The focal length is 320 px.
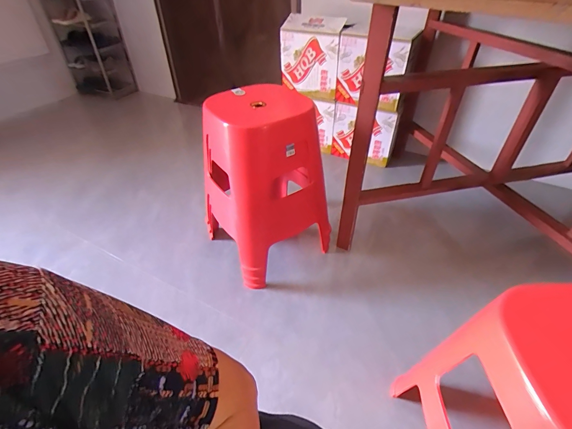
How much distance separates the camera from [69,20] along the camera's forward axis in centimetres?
209.7

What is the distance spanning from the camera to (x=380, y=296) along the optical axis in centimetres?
102.6

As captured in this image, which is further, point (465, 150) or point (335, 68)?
point (465, 150)

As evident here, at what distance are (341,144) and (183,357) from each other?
1.586 m

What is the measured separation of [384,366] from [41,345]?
0.866 m

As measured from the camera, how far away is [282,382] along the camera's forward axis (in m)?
0.822

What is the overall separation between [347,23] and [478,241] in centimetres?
117.1

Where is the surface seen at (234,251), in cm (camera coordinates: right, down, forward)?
(-20.0, 14.2, 122.0)

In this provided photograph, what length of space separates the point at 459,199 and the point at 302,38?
1044 millimetres

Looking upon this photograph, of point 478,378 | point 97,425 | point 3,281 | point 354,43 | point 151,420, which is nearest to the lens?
point 3,281

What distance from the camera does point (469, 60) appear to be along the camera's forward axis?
3.919ft

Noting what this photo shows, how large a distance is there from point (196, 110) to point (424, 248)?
1728 mm

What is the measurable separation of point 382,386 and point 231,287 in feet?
1.756

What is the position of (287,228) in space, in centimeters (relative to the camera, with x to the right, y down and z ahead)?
(0.6, 4.5, 98.2)

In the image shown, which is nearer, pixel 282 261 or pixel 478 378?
pixel 478 378

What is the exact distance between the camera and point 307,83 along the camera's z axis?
1.602 metres

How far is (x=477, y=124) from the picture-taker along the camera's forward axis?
5.294 ft

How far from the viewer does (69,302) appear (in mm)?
182

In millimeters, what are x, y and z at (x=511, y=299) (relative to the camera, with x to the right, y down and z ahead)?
(349, 131, 489)

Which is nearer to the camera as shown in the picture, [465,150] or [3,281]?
[3,281]

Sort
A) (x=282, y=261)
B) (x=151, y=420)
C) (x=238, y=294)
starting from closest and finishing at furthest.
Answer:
(x=151, y=420), (x=238, y=294), (x=282, y=261)

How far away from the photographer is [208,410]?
25.6cm

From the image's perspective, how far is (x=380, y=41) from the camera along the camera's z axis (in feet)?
2.421
